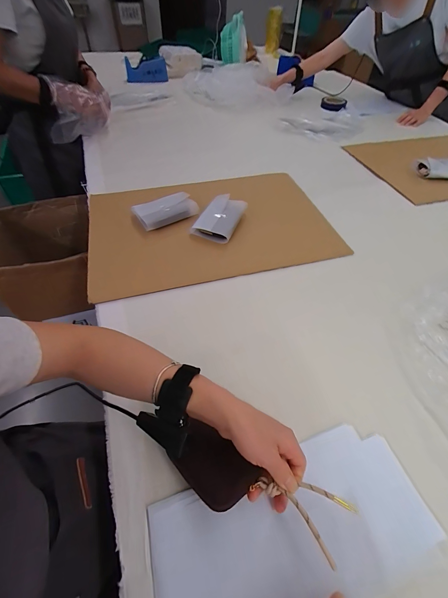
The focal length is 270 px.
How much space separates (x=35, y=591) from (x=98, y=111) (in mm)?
1075

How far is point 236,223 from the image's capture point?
636 mm

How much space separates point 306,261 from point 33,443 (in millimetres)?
577

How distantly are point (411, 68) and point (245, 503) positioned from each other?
1557 mm

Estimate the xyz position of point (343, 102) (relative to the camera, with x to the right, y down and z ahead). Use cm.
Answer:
(51.0, -84.0, 114.9)

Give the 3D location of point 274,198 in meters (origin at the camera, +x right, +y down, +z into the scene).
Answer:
(0.127, -0.249, 0.669)

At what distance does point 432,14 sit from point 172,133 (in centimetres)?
102.0

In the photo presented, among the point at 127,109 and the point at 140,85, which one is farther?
the point at 140,85

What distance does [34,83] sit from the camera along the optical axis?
71.6 cm

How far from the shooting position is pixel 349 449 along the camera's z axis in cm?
36.7

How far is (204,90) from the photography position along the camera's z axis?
1085 millimetres

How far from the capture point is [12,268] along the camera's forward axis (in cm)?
69.1

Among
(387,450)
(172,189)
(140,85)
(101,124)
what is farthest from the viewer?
(140,85)

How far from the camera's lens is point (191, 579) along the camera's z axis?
0.295 metres

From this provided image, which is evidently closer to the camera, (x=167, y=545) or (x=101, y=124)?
(x=167, y=545)

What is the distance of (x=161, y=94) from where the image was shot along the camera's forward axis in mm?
1131

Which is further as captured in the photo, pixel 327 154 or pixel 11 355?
pixel 327 154

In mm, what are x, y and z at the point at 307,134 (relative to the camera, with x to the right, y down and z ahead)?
(309, -609, 998)

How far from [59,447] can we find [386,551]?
0.445 m

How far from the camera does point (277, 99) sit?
3.511ft

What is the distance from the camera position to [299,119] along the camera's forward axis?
1.046 m

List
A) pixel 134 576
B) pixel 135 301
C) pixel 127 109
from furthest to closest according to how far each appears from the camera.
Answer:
1. pixel 127 109
2. pixel 135 301
3. pixel 134 576

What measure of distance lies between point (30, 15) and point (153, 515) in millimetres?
1132
